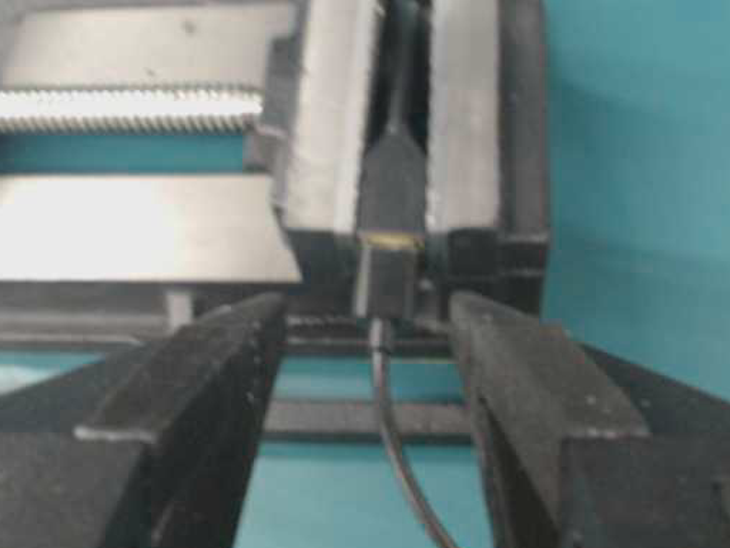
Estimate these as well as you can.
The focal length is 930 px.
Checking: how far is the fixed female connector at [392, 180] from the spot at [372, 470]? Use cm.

7.2 cm

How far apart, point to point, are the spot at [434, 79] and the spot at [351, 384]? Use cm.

7.8 cm

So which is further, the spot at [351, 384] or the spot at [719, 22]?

the spot at [719, 22]

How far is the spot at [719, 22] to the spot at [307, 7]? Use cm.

13.6 cm

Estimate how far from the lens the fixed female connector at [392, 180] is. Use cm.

21.3 cm

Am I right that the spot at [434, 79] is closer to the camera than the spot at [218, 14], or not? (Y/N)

Y

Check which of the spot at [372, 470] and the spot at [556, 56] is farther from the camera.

the spot at [556, 56]

